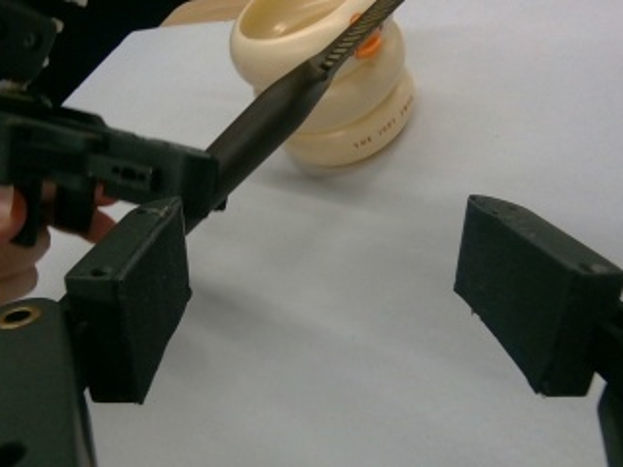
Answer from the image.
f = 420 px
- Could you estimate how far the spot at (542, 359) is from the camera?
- around 7.8 centimetres
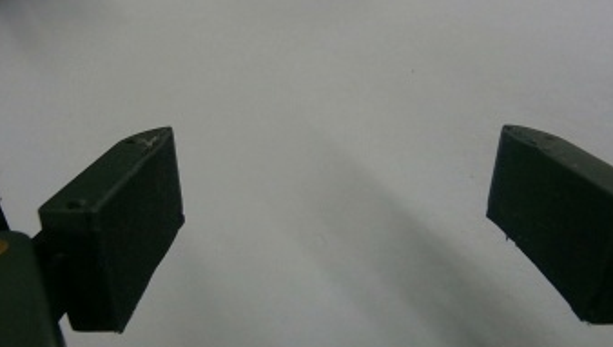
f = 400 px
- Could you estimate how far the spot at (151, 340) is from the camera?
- around 15.0 centimetres
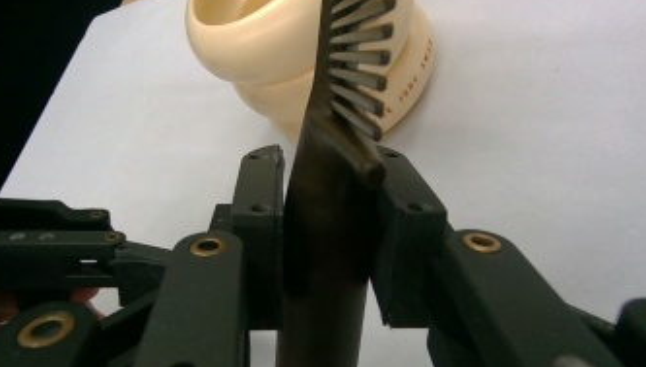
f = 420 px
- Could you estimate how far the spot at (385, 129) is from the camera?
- around 22.5 centimetres
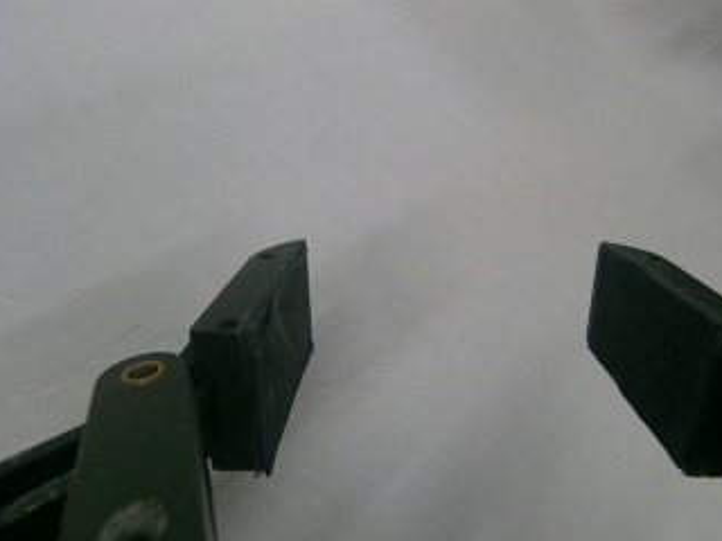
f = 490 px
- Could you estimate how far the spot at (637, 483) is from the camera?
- around 15.0 centimetres
